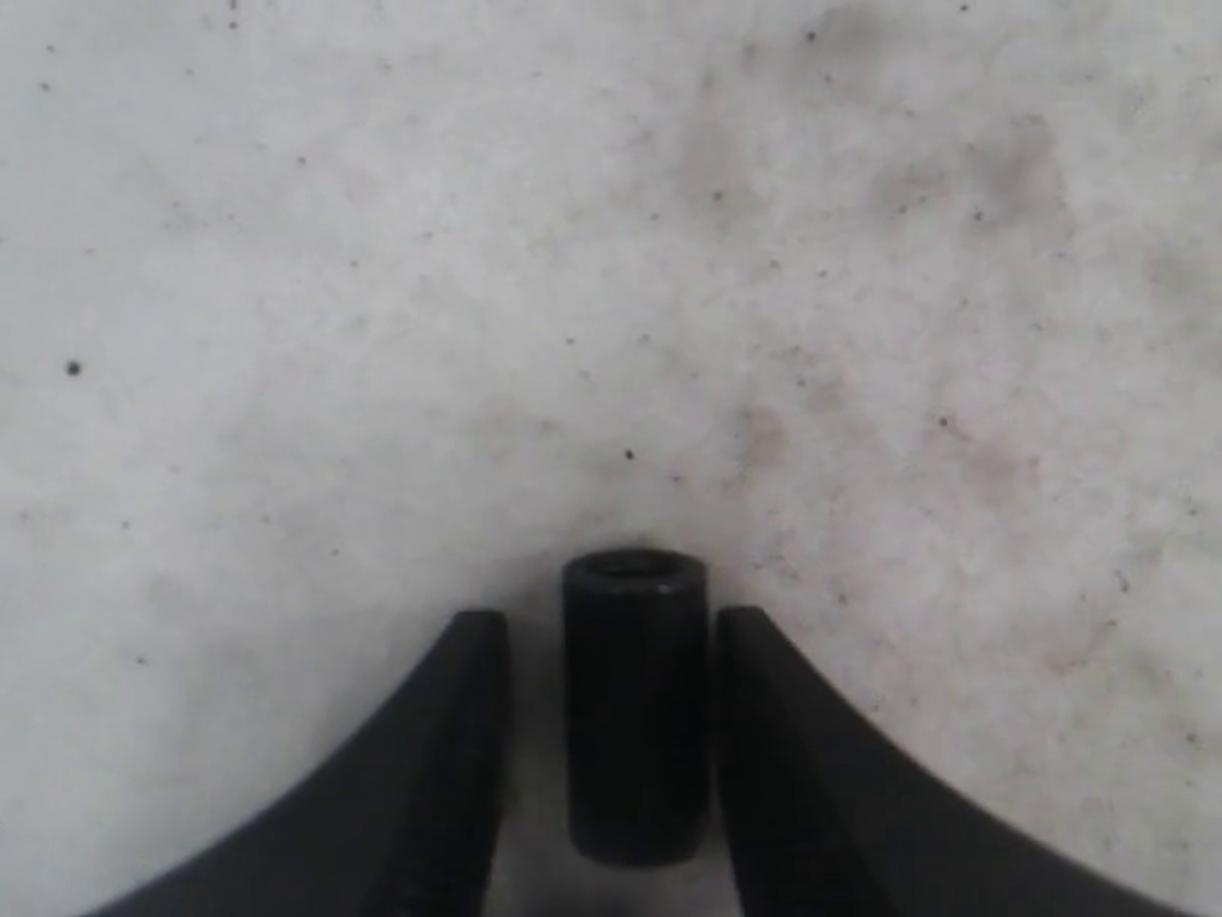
Quick check: width of the sleeve?
=> 18 millimeters
the depth at the sleeve?
A: 189 millimeters B: 109 millimeters
=> B
Sanity check: how long is the sleeve really?
A: 37 millimeters B: 126 millimeters C: 20 millimeters D: 68 millimeters
=> A
